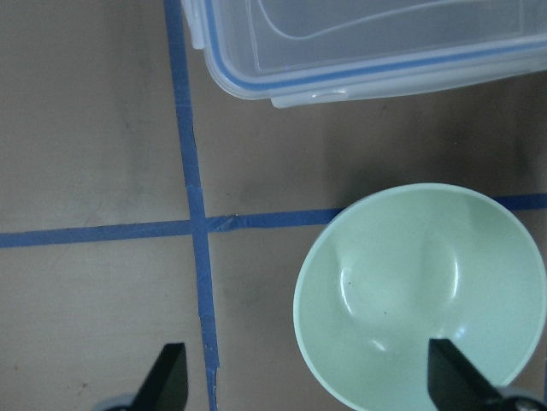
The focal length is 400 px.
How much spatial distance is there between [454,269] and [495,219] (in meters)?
0.056

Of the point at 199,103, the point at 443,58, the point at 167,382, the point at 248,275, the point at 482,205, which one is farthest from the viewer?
the point at 248,275

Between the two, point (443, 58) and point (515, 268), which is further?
point (515, 268)

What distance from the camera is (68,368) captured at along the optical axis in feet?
0.923

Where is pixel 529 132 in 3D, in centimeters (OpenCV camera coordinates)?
(16.0, -4.6, 24.9)

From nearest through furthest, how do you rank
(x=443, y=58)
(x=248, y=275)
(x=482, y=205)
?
(x=443, y=58)
(x=482, y=205)
(x=248, y=275)

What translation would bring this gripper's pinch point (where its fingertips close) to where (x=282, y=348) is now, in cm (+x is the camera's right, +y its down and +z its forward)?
(-0.7, 4.2, 11.8)

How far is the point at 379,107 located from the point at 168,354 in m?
0.188

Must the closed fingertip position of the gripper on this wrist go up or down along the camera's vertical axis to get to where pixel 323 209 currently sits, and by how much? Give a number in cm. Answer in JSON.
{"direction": "up", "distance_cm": 5.5}

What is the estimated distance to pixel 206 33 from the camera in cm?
16.9

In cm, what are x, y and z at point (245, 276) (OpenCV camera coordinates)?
(-2.0, 4.8, 26.8)

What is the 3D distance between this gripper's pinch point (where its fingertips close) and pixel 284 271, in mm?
108

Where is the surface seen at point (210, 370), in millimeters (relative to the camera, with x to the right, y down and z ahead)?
(-46, 116, 281)

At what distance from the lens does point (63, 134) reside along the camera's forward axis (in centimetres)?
25.2

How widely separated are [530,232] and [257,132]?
191 mm

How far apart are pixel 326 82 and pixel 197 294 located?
169 mm

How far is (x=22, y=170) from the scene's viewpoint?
256 mm

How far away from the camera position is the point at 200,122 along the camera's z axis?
0.250 m

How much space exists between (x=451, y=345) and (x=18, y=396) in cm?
30.2

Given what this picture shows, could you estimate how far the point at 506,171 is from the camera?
0.254m

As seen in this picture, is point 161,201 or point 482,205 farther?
point 161,201

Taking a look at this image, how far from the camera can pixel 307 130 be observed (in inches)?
9.86

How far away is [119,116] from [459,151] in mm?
216

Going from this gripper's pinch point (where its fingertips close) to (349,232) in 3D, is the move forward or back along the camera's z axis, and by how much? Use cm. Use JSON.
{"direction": "forward", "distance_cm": 9.1}

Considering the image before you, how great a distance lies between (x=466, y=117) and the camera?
0.248m

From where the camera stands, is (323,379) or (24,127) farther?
(24,127)

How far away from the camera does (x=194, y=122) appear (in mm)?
250
